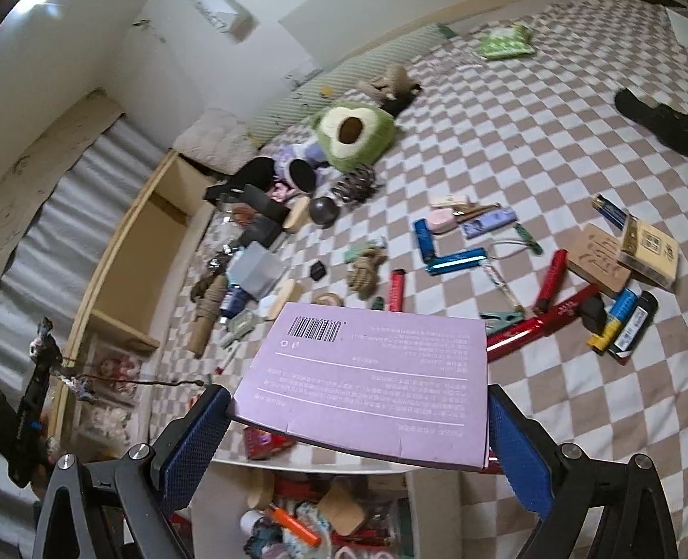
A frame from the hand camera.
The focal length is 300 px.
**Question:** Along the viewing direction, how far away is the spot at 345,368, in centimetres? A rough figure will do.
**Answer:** Depth: 11 centimetres.

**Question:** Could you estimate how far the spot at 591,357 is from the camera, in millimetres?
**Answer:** Its depth is about 212 millimetres.

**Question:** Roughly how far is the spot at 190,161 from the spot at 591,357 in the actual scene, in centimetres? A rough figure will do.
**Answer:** 133 centimetres or so.

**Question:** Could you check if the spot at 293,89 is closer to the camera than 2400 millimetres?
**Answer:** yep

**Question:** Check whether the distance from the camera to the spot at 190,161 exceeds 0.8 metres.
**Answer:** yep

